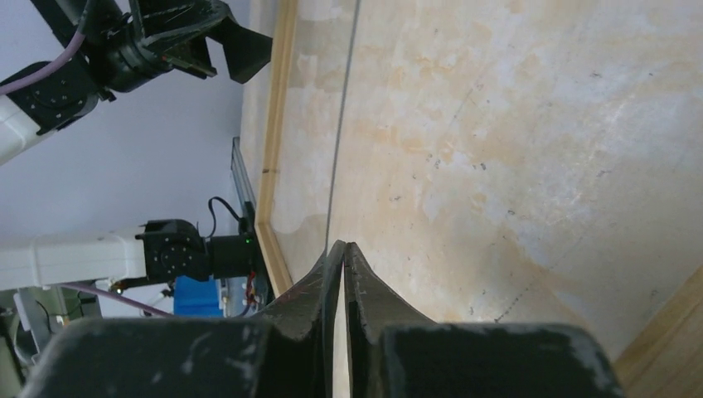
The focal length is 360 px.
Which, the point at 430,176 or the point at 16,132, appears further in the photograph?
the point at 16,132

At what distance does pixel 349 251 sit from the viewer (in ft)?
0.440

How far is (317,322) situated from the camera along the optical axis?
0.231 ft

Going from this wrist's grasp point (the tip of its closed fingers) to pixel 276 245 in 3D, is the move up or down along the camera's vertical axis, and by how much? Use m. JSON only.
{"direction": "down", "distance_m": 0.033}

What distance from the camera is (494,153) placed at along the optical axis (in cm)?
13.7

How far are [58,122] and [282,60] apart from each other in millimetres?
248

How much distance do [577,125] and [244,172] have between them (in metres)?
0.603

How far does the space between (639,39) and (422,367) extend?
0.357 feet

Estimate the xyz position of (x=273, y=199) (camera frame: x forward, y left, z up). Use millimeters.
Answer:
(457, 100, 3)

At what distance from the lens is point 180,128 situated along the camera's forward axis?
0.690 meters

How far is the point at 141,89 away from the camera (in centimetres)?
62.3

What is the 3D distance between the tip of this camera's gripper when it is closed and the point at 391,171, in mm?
71

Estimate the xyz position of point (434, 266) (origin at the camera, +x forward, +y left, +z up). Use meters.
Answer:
(0.171, -0.040, -0.031)

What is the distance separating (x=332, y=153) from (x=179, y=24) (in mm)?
193

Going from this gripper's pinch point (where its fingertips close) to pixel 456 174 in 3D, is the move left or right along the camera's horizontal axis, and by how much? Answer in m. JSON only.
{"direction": "right", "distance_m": 0.050}

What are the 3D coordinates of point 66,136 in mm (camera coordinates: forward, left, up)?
(622, 501, 114)

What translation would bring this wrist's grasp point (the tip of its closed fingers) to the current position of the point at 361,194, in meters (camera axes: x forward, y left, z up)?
(0.089, -0.011, 0.025)

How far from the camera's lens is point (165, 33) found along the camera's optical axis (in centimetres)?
31.6

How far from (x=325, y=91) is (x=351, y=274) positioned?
215 mm

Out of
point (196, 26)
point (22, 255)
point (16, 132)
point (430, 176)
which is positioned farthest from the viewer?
point (22, 255)

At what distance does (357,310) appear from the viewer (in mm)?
81

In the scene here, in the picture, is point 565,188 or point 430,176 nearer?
point 565,188

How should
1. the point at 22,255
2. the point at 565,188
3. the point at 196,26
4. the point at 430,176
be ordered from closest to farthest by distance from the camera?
the point at 565,188 → the point at 430,176 → the point at 196,26 → the point at 22,255

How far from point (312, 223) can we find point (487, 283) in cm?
20.8

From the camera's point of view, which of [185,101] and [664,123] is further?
[185,101]

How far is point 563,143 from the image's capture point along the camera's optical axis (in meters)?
0.112

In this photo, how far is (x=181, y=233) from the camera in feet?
1.530
